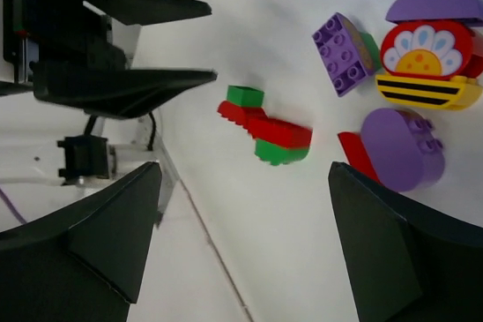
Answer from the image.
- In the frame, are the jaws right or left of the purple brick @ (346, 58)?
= left
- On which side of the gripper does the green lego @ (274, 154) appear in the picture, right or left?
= right
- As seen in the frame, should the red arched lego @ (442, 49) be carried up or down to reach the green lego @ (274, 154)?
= down
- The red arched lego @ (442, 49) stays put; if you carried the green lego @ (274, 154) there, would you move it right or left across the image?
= right
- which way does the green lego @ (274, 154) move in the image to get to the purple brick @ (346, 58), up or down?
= up
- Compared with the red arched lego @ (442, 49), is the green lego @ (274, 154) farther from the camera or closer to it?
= farther
